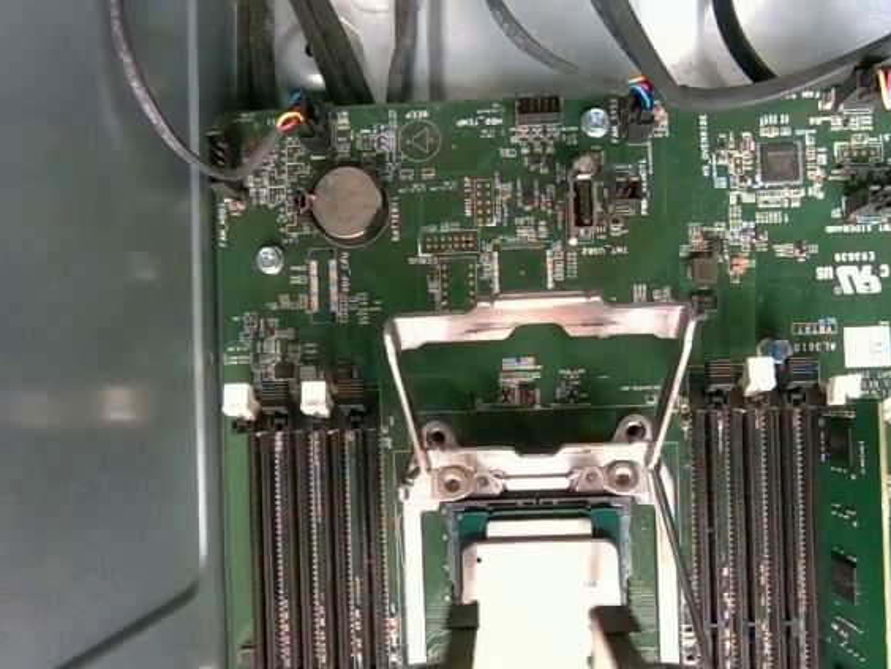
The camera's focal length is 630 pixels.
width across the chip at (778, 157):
11 mm.
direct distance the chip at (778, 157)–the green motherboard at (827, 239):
27 mm.
